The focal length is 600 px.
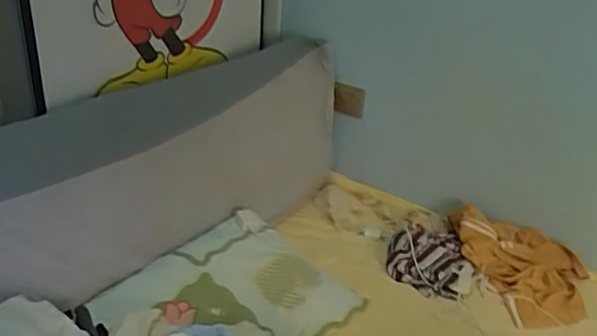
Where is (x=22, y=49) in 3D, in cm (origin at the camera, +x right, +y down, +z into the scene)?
(-50.2, -21.6, 108.6)

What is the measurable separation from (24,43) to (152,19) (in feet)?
0.936

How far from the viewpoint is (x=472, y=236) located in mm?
1577

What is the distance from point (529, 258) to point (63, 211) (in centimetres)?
110.4

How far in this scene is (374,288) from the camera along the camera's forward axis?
1.452 m

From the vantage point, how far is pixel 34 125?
1.173 m

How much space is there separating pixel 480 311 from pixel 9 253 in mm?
1024

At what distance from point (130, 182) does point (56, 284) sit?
0.261 meters

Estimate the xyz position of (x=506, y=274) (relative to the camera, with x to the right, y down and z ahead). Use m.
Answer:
(0.516, 0.265, 1.486)

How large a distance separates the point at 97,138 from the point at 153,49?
0.794 feet

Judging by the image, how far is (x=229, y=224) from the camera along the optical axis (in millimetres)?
1429

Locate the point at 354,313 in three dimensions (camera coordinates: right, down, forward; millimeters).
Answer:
(128, 333, 1367)

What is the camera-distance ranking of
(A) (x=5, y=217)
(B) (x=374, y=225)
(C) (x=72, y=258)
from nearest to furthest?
1. (A) (x=5, y=217)
2. (C) (x=72, y=258)
3. (B) (x=374, y=225)

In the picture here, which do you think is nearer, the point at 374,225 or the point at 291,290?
the point at 291,290

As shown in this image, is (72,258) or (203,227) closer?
(72,258)

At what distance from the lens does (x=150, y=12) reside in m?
1.232

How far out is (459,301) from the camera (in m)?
1.438

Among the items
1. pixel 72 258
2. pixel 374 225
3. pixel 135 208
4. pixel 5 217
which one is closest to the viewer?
pixel 5 217

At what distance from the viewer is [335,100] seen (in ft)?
5.774

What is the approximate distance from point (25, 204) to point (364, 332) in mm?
756

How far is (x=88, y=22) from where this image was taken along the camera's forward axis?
4.079ft

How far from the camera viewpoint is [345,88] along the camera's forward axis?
5.704 feet

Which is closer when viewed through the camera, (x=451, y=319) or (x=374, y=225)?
(x=451, y=319)
